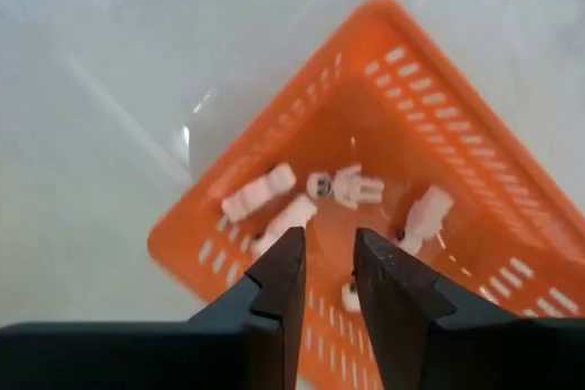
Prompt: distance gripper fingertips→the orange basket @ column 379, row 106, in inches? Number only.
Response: 3.2

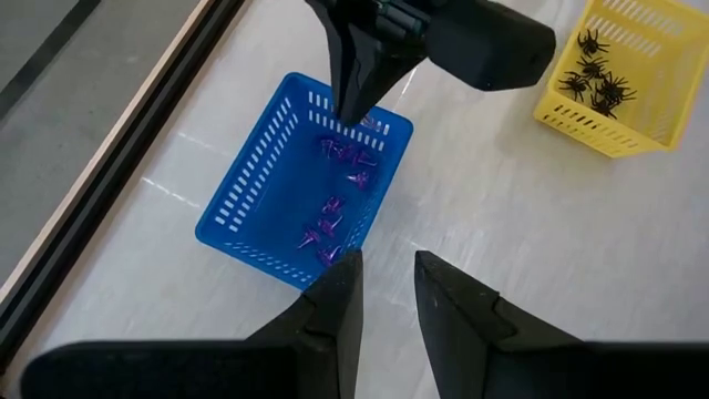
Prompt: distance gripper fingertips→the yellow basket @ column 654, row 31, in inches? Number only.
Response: 16.4

